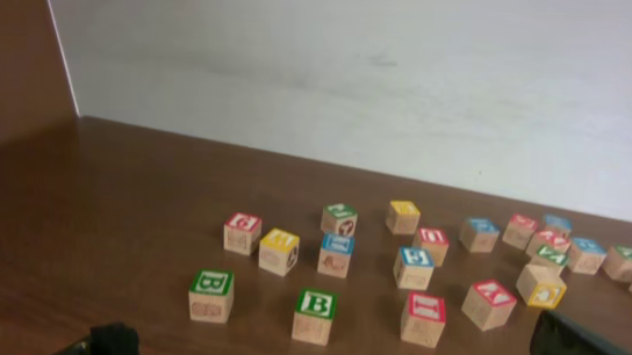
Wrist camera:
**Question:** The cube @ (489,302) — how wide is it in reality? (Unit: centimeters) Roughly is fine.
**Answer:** 5 centimeters

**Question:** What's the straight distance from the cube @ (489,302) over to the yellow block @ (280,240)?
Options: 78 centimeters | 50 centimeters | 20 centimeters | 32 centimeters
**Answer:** 20 centimeters

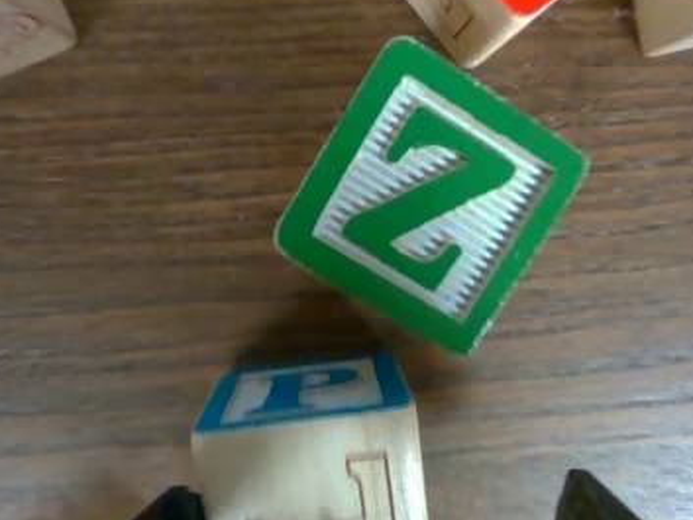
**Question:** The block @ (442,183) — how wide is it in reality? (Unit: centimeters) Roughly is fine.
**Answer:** 3 centimeters

